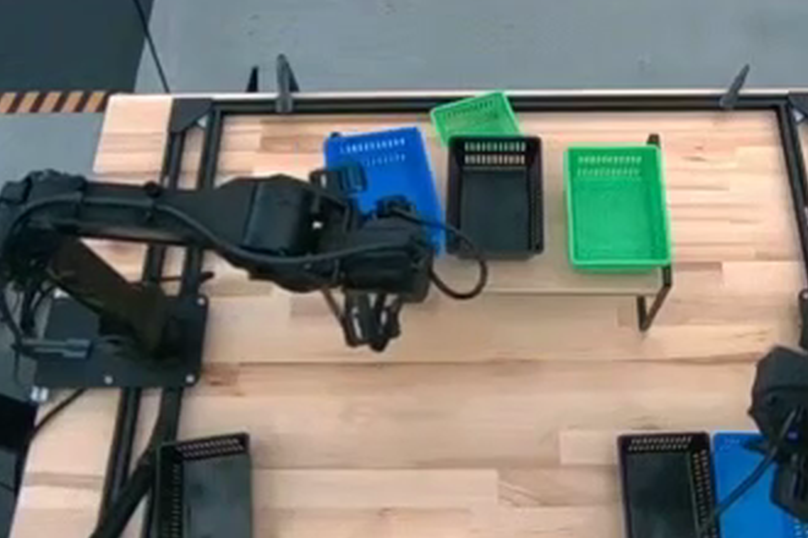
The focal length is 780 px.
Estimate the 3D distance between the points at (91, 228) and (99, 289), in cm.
21.4
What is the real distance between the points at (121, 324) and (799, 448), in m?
0.717
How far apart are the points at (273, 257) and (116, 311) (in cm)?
34.8
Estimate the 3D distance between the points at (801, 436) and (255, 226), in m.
0.498
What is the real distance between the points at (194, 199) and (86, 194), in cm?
8.8
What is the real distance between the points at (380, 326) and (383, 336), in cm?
1.0
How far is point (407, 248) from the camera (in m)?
0.634
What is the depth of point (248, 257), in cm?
60.1
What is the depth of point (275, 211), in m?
0.602
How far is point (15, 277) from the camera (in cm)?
68.4
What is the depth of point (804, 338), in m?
0.730
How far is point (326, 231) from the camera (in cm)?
64.4
